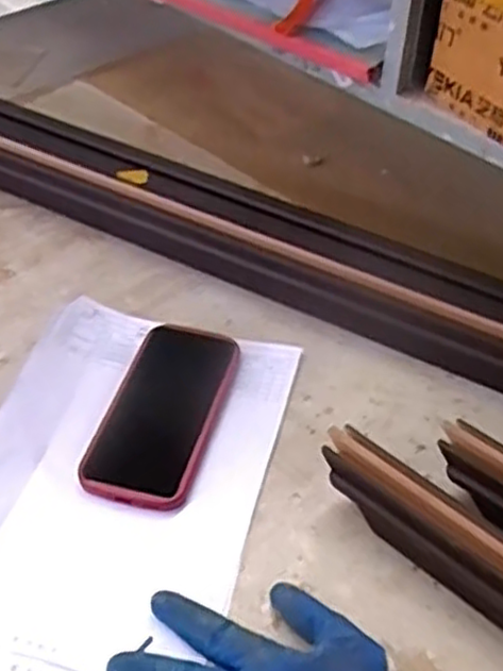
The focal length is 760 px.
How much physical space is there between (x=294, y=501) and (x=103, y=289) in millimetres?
277

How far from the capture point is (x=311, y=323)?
2.289ft

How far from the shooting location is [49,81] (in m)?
1.075

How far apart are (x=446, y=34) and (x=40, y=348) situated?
0.419 meters

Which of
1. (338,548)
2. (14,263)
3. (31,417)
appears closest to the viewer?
(338,548)

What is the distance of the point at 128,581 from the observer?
498 millimetres

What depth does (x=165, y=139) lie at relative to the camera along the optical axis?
0.926 m

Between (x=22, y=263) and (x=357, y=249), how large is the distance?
323 millimetres

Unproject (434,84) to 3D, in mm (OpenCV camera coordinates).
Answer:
(155, -213, 640)

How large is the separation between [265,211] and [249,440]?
0.262 metres

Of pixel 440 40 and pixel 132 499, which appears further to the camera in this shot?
pixel 440 40

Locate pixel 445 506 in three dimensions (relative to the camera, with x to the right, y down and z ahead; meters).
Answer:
(0.123, 0.109, 0.485)

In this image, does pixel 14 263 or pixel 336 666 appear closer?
pixel 336 666

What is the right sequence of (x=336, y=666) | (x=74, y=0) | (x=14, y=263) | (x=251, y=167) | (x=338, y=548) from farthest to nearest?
(x=74, y=0), (x=251, y=167), (x=14, y=263), (x=338, y=548), (x=336, y=666)

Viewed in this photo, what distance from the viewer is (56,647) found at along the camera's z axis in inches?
18.60

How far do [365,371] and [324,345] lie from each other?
0.047 meters

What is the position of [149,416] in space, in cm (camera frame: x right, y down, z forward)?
(-8.5, 6.7, 63.2)

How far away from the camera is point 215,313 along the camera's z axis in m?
0.688

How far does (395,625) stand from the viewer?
0.489m

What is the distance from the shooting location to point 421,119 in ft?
2.108

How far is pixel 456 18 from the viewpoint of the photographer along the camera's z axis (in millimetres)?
596

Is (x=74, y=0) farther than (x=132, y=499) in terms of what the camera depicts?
Yes

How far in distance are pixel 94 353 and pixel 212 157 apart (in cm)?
34.5
